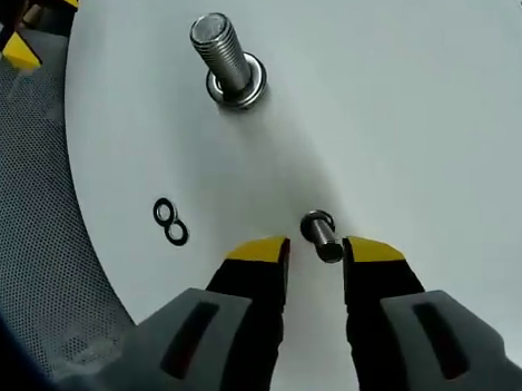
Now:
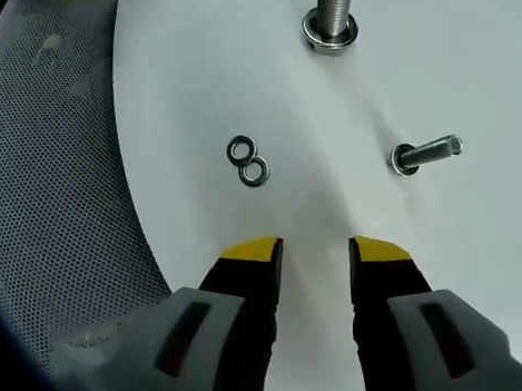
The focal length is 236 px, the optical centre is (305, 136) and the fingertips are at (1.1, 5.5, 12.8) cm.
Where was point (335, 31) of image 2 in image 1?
[239, 87]
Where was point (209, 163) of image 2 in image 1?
[142, 220]
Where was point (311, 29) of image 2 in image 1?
[216, 88]
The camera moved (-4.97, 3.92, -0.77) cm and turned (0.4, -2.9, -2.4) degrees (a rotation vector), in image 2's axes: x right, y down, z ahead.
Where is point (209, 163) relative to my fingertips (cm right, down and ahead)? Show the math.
In image 1: (142, 220)
Lens distortion: too large to triangulate
Depth by eye ≈ 14.3 cm
Right of the camera ≈ -6.2 cm
Down from the camera ≈ 1.7 cm
Offset = (right, down, depth) - fingertips = (-6.2, 1.7, 14.3) - (1.1, 5.5, 12.8) = (-7.3, -3.8, 1.5) cm
Between the fingers? no
